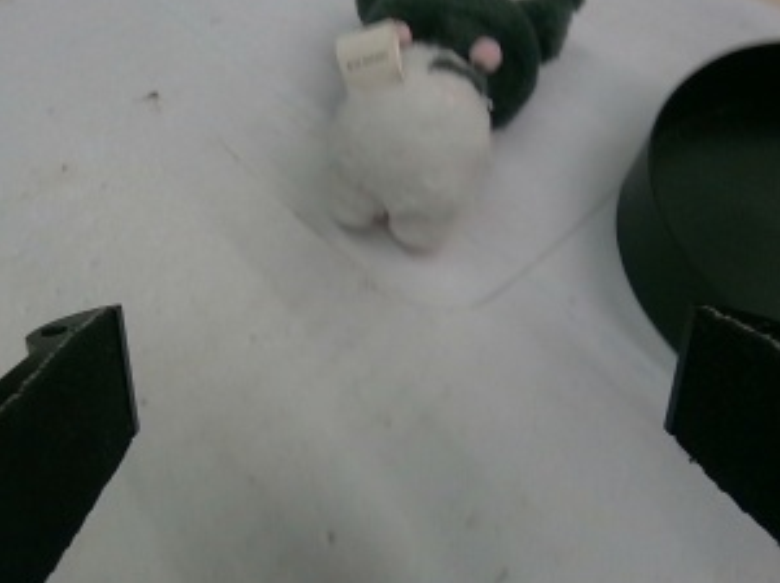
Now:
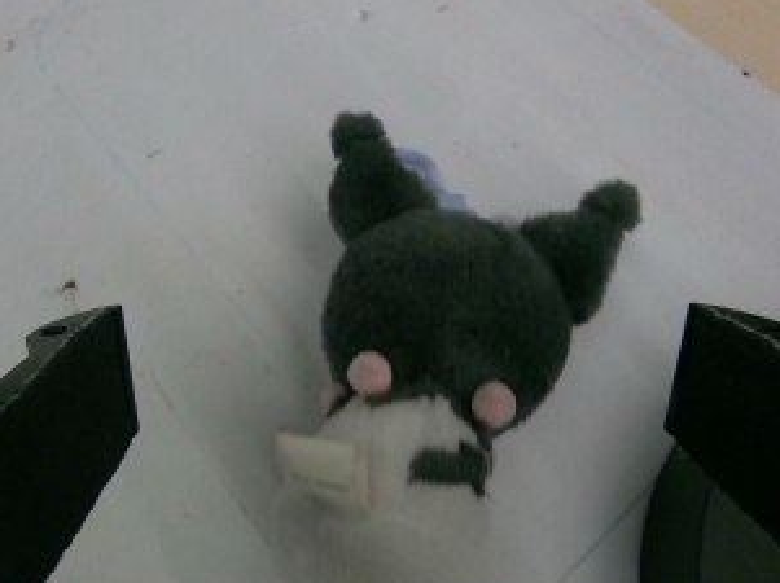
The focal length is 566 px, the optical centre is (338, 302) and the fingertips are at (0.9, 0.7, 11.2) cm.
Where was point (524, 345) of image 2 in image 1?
[505, 34]
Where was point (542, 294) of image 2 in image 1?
[517, 15]
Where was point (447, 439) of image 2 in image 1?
[454, 59]
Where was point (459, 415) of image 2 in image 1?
[462, 57]
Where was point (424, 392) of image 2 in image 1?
[435, 43]
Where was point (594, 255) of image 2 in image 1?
[553, 14]
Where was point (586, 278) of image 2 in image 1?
[548, 34]
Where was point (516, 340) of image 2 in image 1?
[499, 28]
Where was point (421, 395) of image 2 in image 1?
[433, 44]
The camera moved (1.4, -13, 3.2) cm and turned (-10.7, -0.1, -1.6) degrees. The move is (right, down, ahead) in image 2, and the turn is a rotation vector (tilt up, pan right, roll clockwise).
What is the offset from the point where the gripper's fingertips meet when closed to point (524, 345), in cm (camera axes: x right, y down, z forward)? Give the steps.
Match in image 1: (505, 34)
Lens distortion: small
Corrected for the turn = (505, 34) rotated by (10.7, 0.1, 1.6) degrees = (536, -104)
Parallax in y = -104 - 345 = -449 px
Pixels from centre = -104 - 302 = -406 px
Depth = (focal length · move down - pixels from centre · move ahead) / parallax = (566 · (-13) - (-406) · 3.2) / (-449) = (-7358 - (-1299.2)) / (-449) = -6058.8 / (-449) = 13.5 cm
Right of the camera = (x - centre x) · depth / focal length = (524 - 338) · 13.5 / 566 = 4.4 cm
Down from the camera = (y - centre y) · depth / focal length = (345 - 302) · 13.5 / 566 = 1.0 cm
From the fingertips = (right, down, depth) - fingertips = (4.4, 1.0, 13.5) - (0.9, 0.7, 11.2) = (3.5, 0.3, 2.3) cm
Between the fingers? no
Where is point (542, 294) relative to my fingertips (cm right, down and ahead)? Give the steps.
Match in image 1: (517, 15)
Lens distortion: small
Corrected for the turn = (517, 15) rotated by (10.7, 0.1, 1.6) degrees = (551, -128)
Parallax in y = -128 - 294 = -422 px
Pixels from centre = -128 - 302 = -430 px
Depth = (focal length · move down - pixels from centre · move ahead) / parallax = (566 · (-13) - (-430) · 3.2) / (-422) = (-7358 - (-1376)) / (-422) = -5982 / (-422) = 14.2 cm
Right of the camera = (x - centre x) · depth / focal length = (542 - 338) · 14.2 / 566 = 5.1 cm
Down from the camera = (y - centre y) · depth / focal length = (294 - 302) · 14.2 / 566 = -0.2 cm
From the fingertips = (right, down, depth) - fingertips = (5.1, -0.2, 14.2) - (0.9, 0.7, 11.2) = (4.2, -0.9, 3.0) cm
Between the fingers? no
